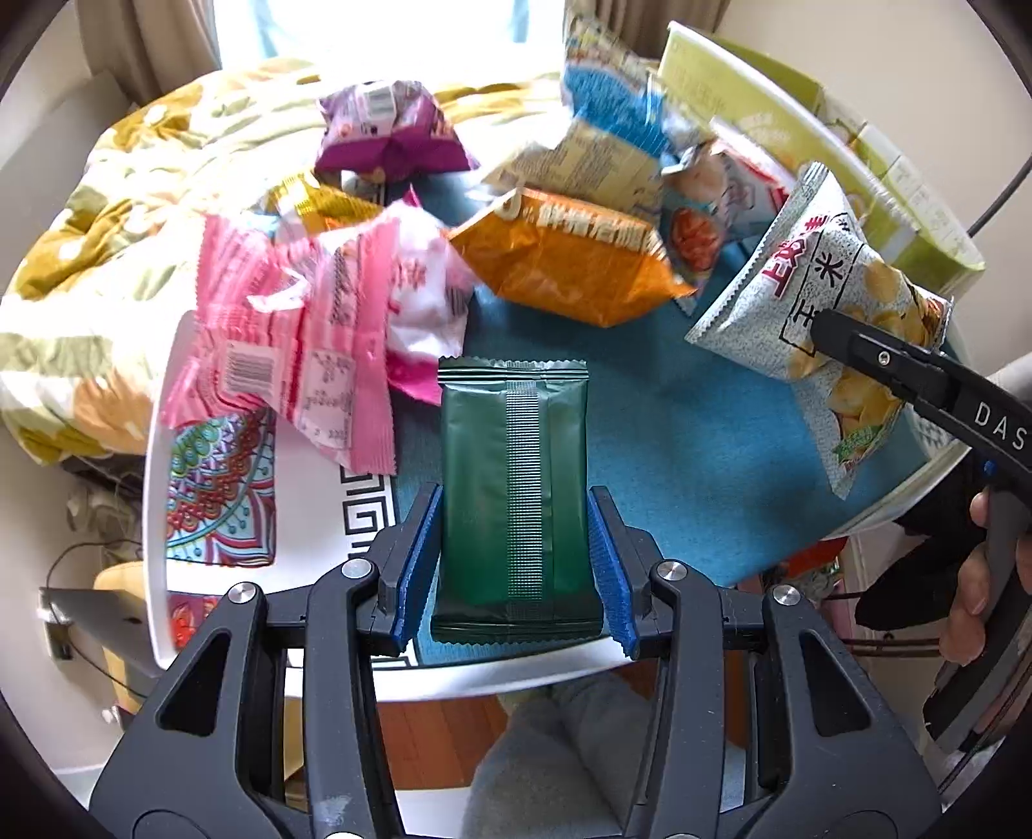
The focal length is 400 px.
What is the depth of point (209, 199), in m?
0.526
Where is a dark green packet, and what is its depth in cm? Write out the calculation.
Location: (515, 491)
Edges: (443, 500), (585, 506)
Apparent size = sqrt((585 - 443)^2 + (506 - 500)^2) = 142 px
Real size ≈ 4.1 cm
Distance = focal length * real size / apparent size = 400 * 4.1 / 142 = 11.5 cm
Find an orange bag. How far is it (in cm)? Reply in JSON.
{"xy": [568, 265], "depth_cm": 16.5}
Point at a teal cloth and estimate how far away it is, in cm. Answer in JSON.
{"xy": [678, 465], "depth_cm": 18.4}
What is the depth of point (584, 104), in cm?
15.6
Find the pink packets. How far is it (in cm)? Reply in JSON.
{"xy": [304, 336], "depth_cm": 13.7}
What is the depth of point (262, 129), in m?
0.589
